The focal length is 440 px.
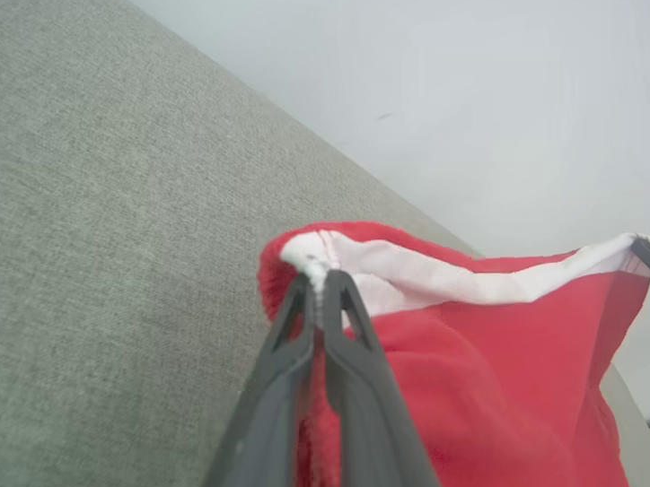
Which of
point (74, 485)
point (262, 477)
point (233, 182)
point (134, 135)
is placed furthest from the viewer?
point (233, 182)

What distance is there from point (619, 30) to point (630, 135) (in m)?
0.14

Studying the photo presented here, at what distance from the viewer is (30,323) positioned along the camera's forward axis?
0.369ft

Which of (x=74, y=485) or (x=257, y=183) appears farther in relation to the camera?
(x=257, y=183)

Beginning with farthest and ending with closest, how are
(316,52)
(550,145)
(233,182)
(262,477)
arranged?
(550,145) > (316,52) > (233,182) > (262,477)

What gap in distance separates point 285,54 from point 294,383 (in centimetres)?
42.8

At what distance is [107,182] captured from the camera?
0.16m

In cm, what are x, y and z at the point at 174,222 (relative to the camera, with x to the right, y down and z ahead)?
(-5.8, -0.8, 16.8)

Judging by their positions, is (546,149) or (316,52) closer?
(316,52)

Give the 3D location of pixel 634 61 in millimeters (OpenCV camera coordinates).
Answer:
(324, -191, 467)

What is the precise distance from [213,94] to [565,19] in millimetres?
374

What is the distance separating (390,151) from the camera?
1.722ft

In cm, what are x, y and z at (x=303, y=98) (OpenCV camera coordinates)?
(-2.2, -15.4, 47.6)

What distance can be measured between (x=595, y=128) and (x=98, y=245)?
1.834ft

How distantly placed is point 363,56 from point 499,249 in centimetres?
34.6

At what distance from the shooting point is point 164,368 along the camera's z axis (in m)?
0.13

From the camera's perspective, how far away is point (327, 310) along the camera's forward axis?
9.1 cm

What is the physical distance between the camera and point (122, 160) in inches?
6.64

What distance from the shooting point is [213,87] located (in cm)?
26.1

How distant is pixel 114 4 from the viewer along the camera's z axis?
0.24 m

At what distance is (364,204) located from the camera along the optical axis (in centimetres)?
31.6

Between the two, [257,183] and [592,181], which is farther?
[592,181]

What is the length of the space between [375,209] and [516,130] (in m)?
0.28
